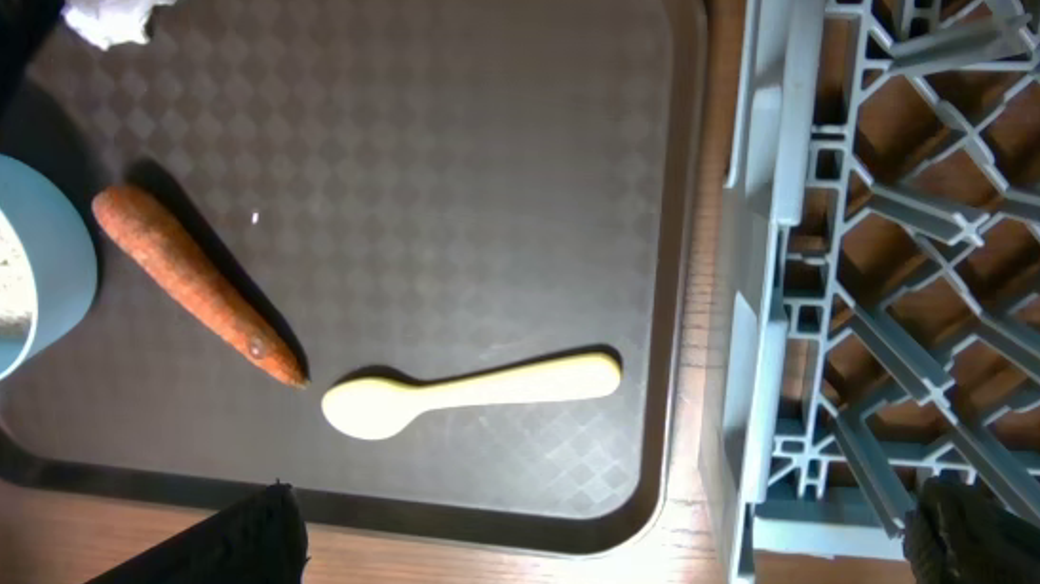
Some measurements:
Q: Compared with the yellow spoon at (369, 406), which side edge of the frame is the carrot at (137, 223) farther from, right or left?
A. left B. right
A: B. right
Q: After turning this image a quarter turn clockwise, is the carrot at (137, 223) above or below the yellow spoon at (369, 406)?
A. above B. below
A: A. above
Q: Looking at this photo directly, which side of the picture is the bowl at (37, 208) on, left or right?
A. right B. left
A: B. left
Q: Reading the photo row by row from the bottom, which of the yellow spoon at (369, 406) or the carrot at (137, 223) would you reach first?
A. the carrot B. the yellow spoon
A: B. the yellow spoon
